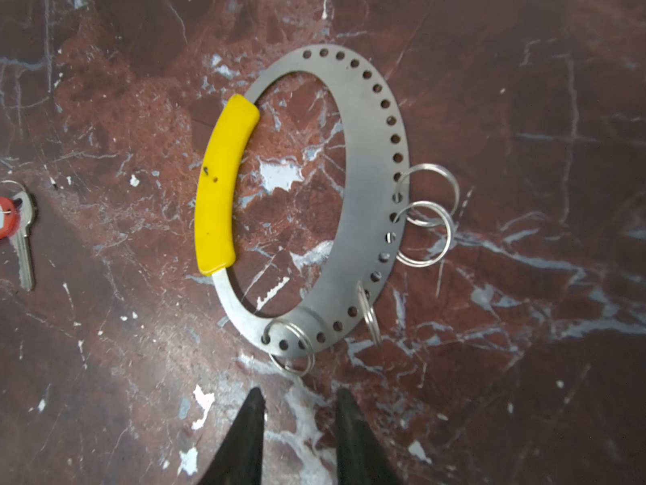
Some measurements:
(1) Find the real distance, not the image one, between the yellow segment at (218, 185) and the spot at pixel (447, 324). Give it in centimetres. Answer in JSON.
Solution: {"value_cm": 11.2}
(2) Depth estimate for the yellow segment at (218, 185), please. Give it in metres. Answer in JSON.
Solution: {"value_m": 0.123}
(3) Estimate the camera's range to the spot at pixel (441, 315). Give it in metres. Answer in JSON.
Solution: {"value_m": 0.112}
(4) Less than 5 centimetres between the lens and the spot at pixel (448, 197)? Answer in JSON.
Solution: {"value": false}
